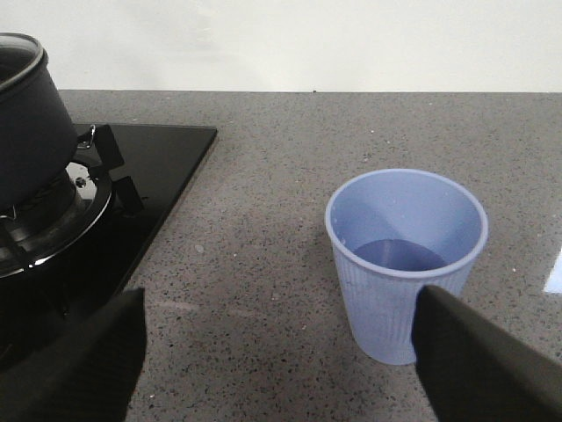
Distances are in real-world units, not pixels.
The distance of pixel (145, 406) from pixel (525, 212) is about 329 millimeters.
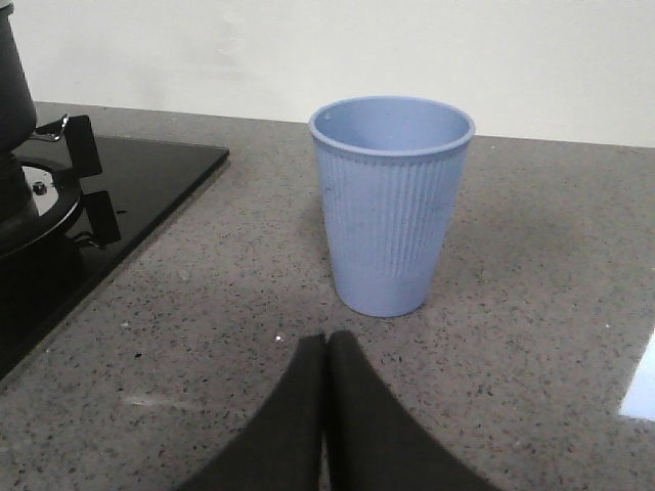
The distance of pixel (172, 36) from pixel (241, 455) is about 549 millimeters.
